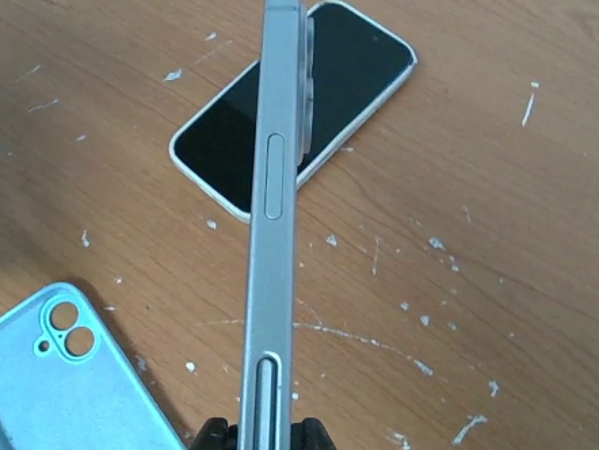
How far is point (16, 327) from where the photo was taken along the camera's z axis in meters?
0.268

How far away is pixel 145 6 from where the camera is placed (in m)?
0.365

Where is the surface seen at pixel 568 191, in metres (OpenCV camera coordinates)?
(0.149, -0.018, 0.308)

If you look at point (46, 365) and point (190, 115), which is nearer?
point (46, 365)

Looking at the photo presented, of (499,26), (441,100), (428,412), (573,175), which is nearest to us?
(428,412)

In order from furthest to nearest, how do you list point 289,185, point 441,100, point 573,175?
point 441,100
point 573,175
point 289,185

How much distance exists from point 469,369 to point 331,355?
6.9cm

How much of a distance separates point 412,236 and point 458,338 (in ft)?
0.194

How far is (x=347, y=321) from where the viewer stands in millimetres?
276

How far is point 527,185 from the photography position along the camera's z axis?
310mm

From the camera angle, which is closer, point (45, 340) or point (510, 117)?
point (45, 340)

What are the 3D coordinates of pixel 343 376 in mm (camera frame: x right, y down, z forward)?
(22, 76, 265)

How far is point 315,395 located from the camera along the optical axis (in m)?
0.261

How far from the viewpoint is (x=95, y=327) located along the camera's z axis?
0.270 m

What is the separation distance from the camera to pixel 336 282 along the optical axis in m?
0.285

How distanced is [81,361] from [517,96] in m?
0.293

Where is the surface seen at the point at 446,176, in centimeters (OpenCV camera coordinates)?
(8.3, -2.7, 31.2)

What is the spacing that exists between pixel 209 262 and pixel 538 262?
17.6 centimetres

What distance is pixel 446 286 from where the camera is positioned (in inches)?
11.21

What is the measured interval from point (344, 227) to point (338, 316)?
5.1cm

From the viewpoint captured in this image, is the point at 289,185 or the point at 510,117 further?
the point at 510,117

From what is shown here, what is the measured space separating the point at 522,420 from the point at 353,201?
14.0 cm

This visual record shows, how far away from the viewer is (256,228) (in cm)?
9.0
